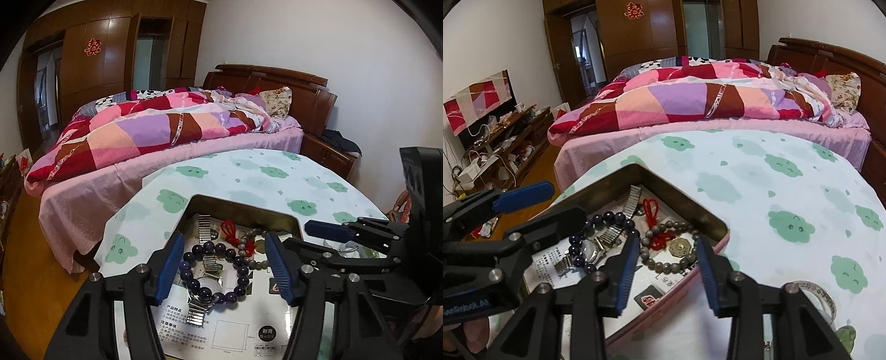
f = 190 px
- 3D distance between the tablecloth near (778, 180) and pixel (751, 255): 5.2 in
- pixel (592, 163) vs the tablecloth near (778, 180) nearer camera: the tablecloth near (778, 180)
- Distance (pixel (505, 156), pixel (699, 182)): 68.3 in
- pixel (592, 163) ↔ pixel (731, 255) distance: 29.0 in
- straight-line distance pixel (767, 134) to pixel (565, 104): 123.0 in
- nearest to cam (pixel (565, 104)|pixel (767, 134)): pixel (767, 134)
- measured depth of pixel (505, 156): 47.3 in
